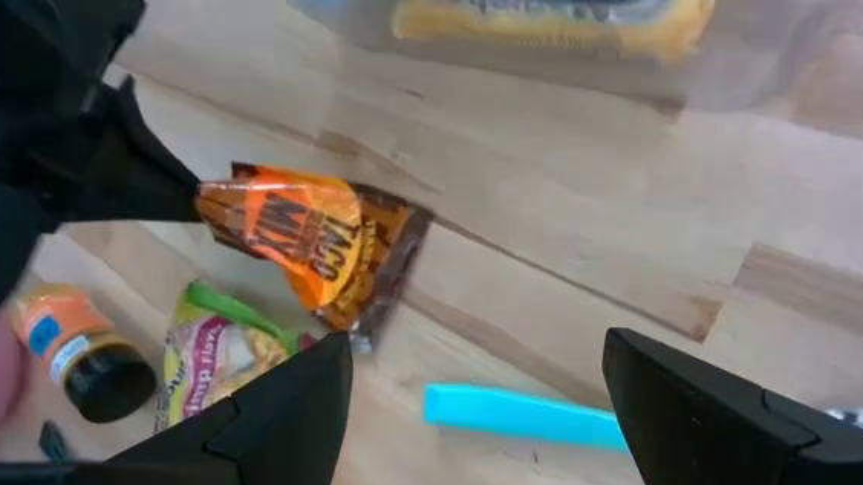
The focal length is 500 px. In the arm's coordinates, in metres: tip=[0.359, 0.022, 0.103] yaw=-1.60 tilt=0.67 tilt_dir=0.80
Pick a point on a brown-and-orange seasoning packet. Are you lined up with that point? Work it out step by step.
Brown-and-orange seasoning packet: pixel (317, 222)
Spot straight below the gripper: (605, 334)
Gap right in the picture ≈ -0.136 m
Gap up in the picture ≈ 0.053 m
Picture right, in the arm's axes = (cos(yaw), sin(yaw)) = (cos(-1.60), sin(-1.60)) = (-0.029, -1.000)
Picture up, in the arm's axes = (-sin(yaw), cos(yaw)) = (1.000, -0.029)
Move = gap right · picture right + gap up · picture up = -0.136 · (-0.029, -1.000) + 0.053 · (1.000, -0.029) = (0.057, 0.134) m
New position = tip + move = (0.359, 0.022) + (0.057, 0.134) = (0.416, 0.156) m
Distance to move = √(0.057² + 0.134²) = 0.146 m
Lined up (within 0.02 m)? 0.146 ≥ 0.02, so no
